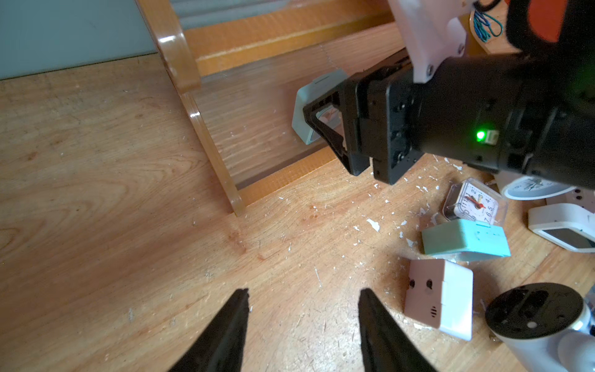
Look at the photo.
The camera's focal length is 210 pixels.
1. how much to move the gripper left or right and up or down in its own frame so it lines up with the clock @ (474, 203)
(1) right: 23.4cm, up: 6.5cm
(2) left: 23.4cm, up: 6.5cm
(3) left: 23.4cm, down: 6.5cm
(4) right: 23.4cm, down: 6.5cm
4
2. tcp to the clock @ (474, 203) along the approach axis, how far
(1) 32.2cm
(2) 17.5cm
2
